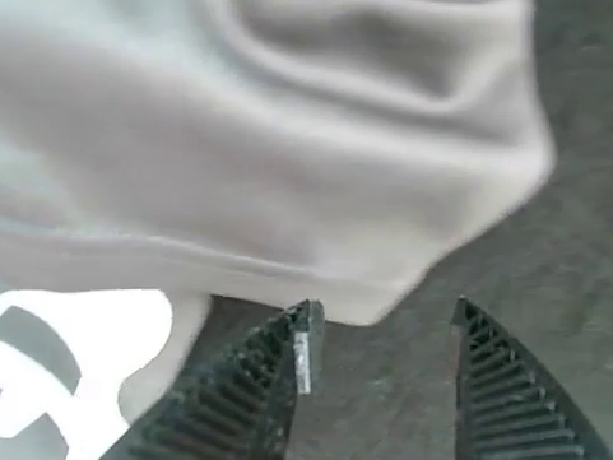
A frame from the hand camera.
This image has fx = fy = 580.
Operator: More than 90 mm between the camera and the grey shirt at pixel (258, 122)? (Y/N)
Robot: Y
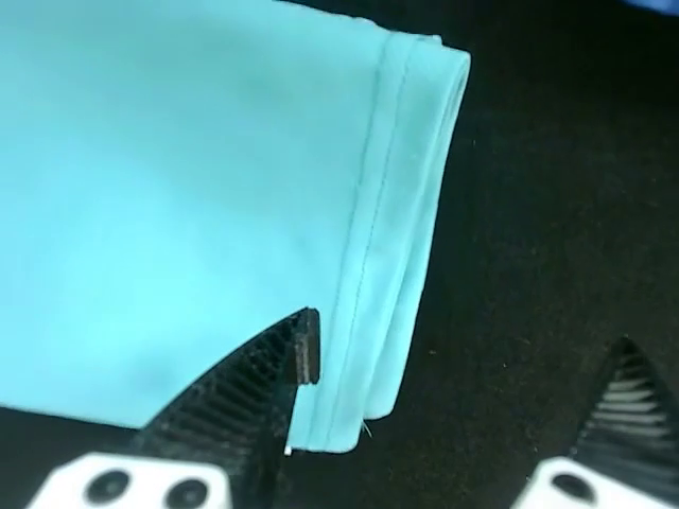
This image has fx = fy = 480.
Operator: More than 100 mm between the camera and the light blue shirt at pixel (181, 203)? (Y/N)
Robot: Y
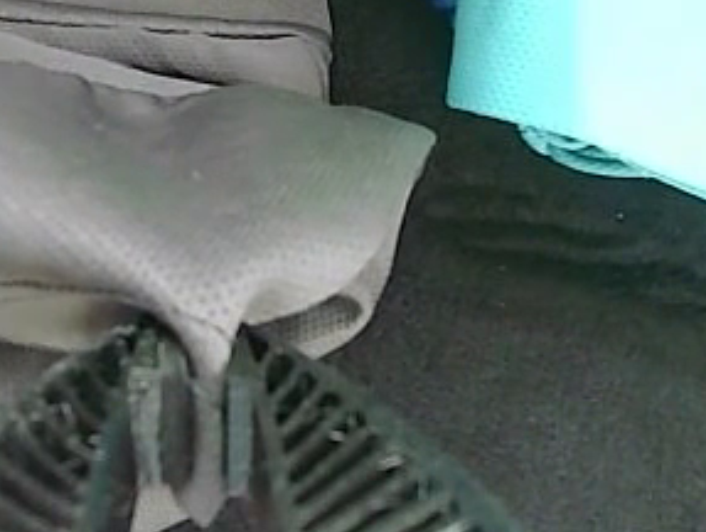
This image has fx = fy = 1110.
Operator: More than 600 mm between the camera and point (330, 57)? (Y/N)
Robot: N
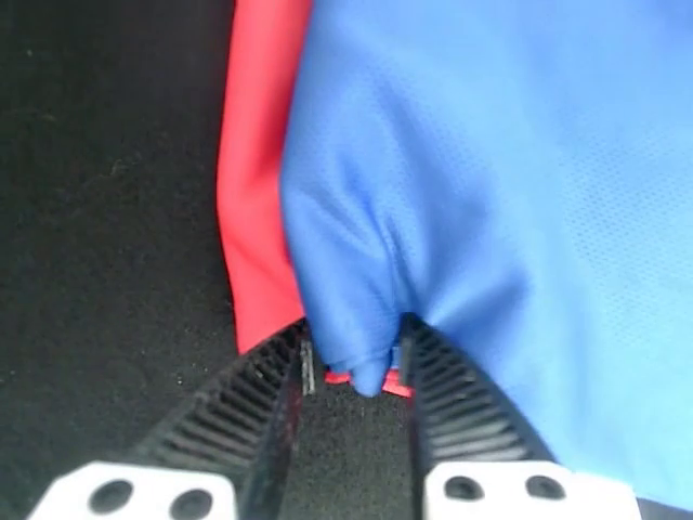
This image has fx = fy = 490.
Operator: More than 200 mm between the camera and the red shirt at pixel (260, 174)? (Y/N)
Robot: N
